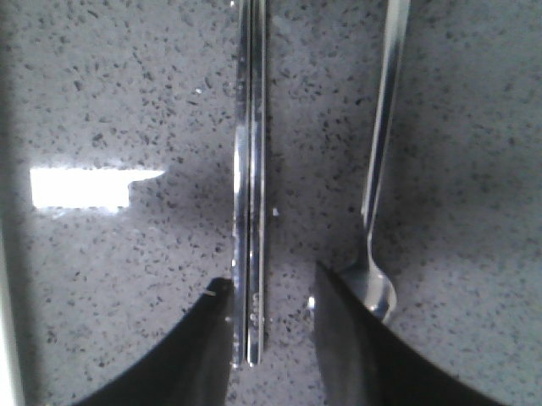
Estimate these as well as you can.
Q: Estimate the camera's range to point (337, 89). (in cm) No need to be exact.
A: The distance between the lens and point (337, 89) is 16 cm.
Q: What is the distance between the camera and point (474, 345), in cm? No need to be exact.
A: Point (474, 345) lies at roughly 19 cm from the camera.
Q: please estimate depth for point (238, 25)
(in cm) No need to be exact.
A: The camera sees point (238, 25) at a depth of 15 cm.
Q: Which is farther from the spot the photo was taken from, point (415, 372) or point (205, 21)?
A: Measured from the camera, the farther of point (415, 372) and point (205, 21) is point (205, 21).
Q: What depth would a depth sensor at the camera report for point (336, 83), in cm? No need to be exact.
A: The distance from the camera to point (336, 83) is 15 cm.
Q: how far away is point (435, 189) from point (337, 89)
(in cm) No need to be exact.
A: In the real scene, point (337, 89) and point (435, 189) are separated by 6 cm, point to point.
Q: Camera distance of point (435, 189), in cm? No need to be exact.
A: The camera is separated from point (435, 189) by 17 cm.
